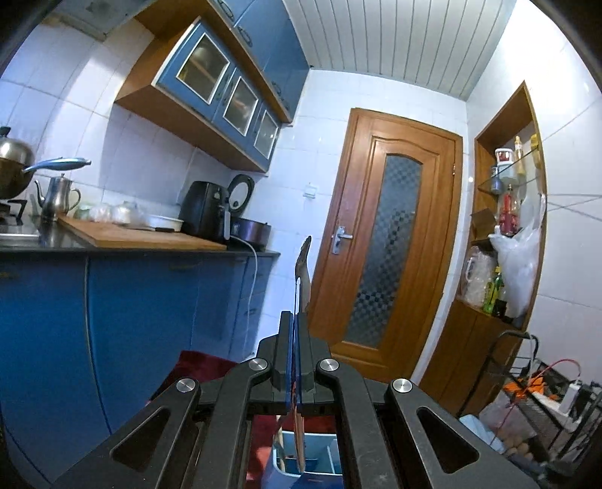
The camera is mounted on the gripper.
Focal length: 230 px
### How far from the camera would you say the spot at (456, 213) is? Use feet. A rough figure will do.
4 feet

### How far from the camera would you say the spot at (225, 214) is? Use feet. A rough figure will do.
4 feet

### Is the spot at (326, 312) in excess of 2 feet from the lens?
Yep

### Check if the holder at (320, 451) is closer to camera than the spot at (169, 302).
Yep

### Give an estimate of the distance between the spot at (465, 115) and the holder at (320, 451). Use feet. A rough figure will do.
7 feet

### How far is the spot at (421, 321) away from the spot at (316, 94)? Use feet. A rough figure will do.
6 feet

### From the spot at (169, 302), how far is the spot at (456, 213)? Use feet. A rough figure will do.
5 feet

